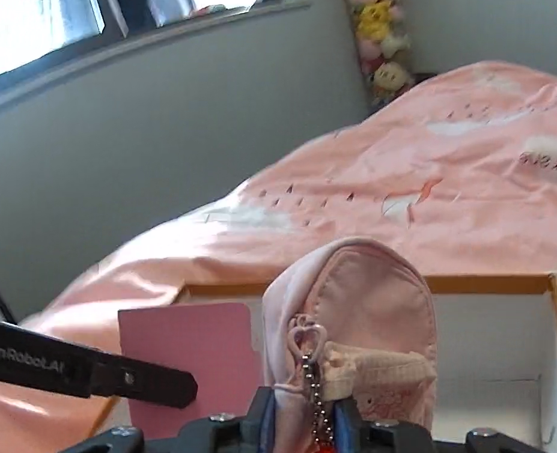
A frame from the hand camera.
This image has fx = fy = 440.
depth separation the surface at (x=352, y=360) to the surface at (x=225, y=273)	14 inches
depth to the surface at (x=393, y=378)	5 inches
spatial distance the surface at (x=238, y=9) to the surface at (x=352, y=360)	77 inches
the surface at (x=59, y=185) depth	54 inches
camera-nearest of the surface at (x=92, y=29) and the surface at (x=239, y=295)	The surface at (x=239, y=295)
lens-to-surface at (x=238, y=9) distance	71 inches
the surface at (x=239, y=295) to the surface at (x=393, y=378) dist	10 inches
